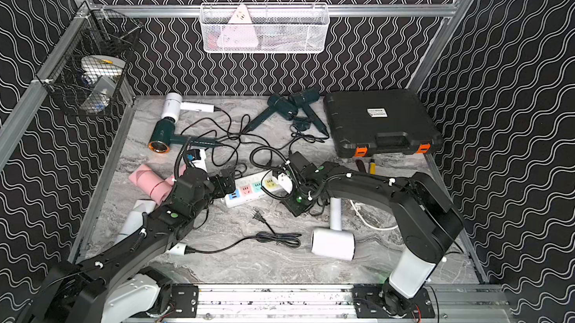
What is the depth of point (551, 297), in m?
0.642
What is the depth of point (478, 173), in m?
0.866
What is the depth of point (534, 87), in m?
0.681
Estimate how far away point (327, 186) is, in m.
0.640
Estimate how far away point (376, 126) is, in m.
1.054
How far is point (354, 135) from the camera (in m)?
1.004
